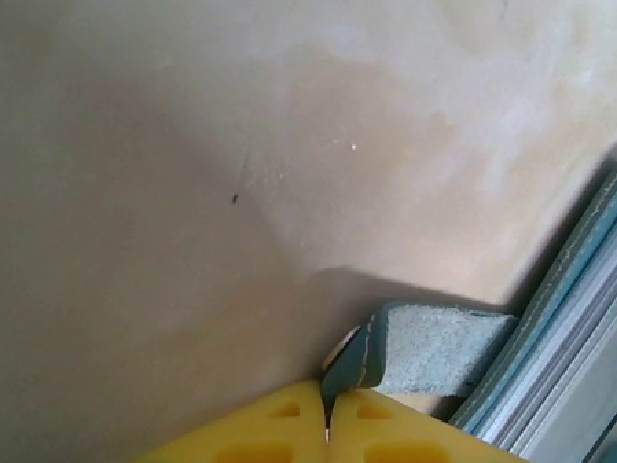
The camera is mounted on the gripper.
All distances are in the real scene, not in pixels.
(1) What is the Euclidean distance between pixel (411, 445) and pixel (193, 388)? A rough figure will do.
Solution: 3 cm
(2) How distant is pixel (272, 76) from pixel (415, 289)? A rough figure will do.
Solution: 5 cm
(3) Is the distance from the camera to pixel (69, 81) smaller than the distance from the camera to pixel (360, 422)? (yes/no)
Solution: yes
